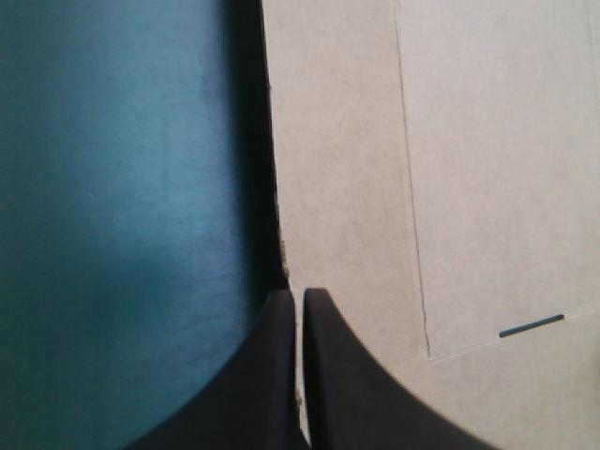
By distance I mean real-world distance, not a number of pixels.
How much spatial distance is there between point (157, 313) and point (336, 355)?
0.148 meters

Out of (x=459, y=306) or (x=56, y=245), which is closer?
(x=56, y=245)

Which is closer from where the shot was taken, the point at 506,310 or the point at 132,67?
the point at 132,67

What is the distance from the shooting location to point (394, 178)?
0.272 m

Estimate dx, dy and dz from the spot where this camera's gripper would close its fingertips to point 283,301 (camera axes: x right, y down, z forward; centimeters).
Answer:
(-0.4, -0.9, -1.3)

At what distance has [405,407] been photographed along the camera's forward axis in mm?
68

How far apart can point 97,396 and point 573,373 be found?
30.0 centimetres

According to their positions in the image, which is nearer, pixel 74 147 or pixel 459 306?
pixel 74 147

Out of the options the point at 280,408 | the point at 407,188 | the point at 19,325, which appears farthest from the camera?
the point at 407,188

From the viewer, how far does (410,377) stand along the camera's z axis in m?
0.265

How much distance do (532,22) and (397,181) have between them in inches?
6.56

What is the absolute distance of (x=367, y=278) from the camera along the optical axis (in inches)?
10.17

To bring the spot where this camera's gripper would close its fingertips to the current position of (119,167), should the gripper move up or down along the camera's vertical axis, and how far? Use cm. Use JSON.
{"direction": "up", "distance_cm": 4.7}

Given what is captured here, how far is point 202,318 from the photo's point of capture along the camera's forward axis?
22.0cm

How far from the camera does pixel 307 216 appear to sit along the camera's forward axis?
0.247m

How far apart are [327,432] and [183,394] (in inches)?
6.77

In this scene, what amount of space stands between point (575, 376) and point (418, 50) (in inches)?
9.59

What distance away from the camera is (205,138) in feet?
0.755

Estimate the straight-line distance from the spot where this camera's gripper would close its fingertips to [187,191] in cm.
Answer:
12.2

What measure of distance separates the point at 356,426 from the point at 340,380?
1.4 cm

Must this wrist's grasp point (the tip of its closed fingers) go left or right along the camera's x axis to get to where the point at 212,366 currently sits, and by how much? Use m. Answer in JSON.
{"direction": "left", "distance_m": 0.041}

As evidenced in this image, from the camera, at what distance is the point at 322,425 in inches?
2.73

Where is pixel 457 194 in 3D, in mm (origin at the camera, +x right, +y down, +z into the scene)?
(101, -5, 290)

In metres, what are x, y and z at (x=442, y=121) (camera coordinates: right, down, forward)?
(0.091, -0.050, 0.290)

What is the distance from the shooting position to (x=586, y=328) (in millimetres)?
326

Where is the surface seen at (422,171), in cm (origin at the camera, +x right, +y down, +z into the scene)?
(7.6, -1.9, 28.0)

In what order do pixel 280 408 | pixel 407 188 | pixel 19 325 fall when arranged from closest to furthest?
pixel 280 408 < pixel 19 325 < pixel 407 188
